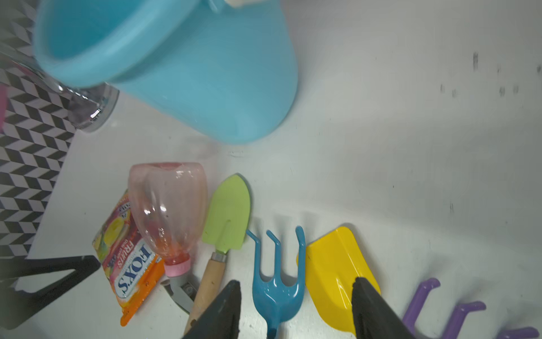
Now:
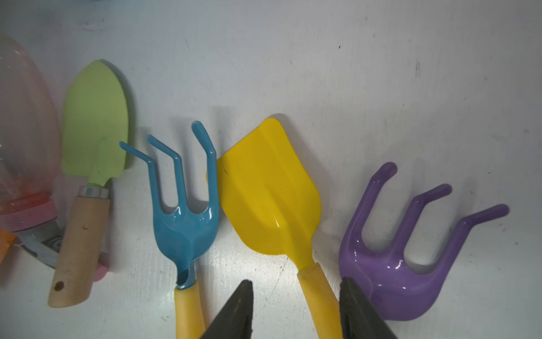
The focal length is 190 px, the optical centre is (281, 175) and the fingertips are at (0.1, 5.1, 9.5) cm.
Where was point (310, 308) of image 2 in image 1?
out of view
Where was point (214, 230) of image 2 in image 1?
[299, 302]
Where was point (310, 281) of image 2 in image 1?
out of view
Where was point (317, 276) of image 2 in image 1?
out of view
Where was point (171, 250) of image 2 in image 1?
[263, 311]
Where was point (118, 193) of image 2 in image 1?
[231, 259]
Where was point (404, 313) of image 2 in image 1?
out of view
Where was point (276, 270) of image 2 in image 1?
out of view
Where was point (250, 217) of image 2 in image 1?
[325, 296]
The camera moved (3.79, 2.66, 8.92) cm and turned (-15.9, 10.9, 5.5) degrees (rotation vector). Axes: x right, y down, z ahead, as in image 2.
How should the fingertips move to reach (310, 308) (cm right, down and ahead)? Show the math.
Match in image 1: out of view, so can't triangulate
Depth by eye ~ 12.3 cm
Right of the camera ~ 1.9 cm
Down from the camera ~ 8.0 cm
From the fingertips = (right, down, depth) - fingertips = (1.9, 8.0, 12.3) - (0.1, 5.1, 9.5) = (1.8, 2.9, 2.8) cm
Is that point where the fingertips would close? no
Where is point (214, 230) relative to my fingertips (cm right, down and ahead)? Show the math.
Match in image 1: (299, 302)
Lens distortion: small
With the camera's turn undone = (299, 302) rotated by (15.9, -10.9, -5.5) degrees = (271, 236)
Disparity in x = 271 - 214 = 57 px
Pixels from centre = 271 - 281 = -10 px
Depth = (focal length * move right - pixels from centre * move ahead) / disparity = (190 * 3.79 - (-10) * 8.92) / 57 = (720.1 - (-89.2)) / 57 = 809.3 / 57 = 14.2 cm
Right of the camera ~ -5.1 cm
Down from the camera ~ 3.9 cm
From the fingertips = (right, down, depth) - fingertips = (-5.1, 3.9, 14.2) - (0.1, 5.1, 9.5) = (-5.2, -1.2, 4.7) cm
Is that point where the fingertips would close? no
